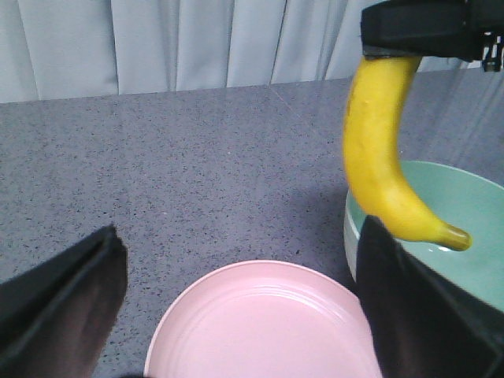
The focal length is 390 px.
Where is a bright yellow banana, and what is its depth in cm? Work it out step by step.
Pixel: (380, 188)
Edge pixels: (367, 60), (417, 240)
Size in the image = √((417 − 367)² + (240 − 60)²) = 187 px
Physical size ≈ 13.6 cm
Depth = focal length × physical size / size in the image = 390 × 13.6 / 187 = 28.4 cm
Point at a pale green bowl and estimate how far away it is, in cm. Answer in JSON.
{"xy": [462, 197], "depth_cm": 40.6}
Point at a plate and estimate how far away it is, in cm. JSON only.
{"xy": [260, 318], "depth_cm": 33.9}
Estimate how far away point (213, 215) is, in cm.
44.0
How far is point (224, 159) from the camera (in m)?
0.53
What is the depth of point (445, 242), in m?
0.29
